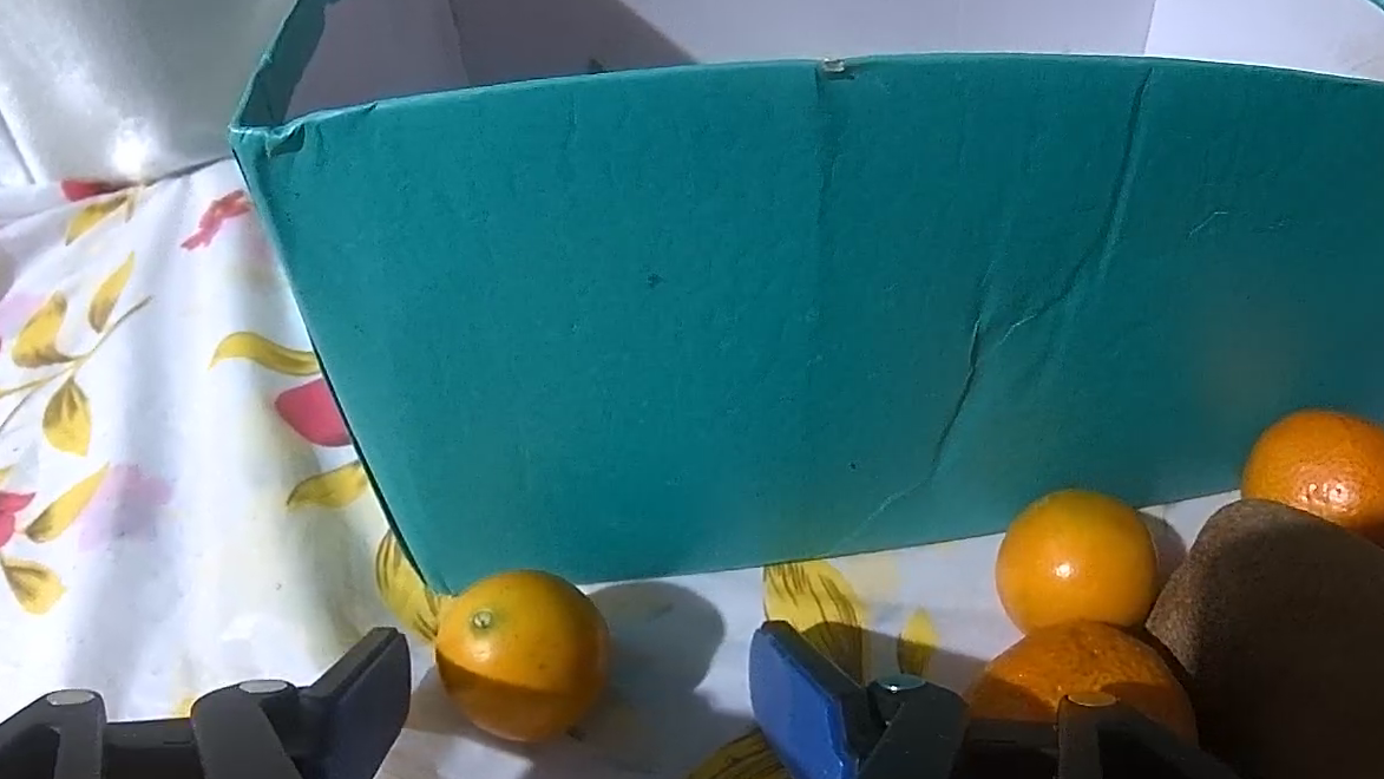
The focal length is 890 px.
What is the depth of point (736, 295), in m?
0.12
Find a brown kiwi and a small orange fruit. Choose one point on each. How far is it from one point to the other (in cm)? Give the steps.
Brown kiwi: pixel (1316, 656), depth ≈ 10.3 cm
Small orange fruit: pixel (525, 653), depth ≈ 14.2 cm
Gap in the image plane ≈ 13.0 cm
Depth gap = 14.2 - 10.3 = 3.9 cm
Distance = √(gap in the image plane² + depth gap²) = √(13.0² + 3.9²) = 13.6 cm
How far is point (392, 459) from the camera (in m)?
0.15
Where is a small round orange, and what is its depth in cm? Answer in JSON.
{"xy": [1076, 562], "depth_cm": 13.7}
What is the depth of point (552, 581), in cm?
15.0
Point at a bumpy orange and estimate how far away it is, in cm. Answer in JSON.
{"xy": [1079, 654], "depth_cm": 12.0}
